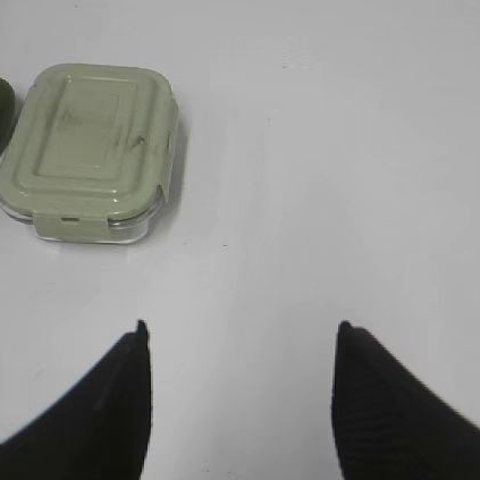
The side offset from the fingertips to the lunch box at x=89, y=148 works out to 0.096 meters left.
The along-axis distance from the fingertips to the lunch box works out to 0.261 meters.
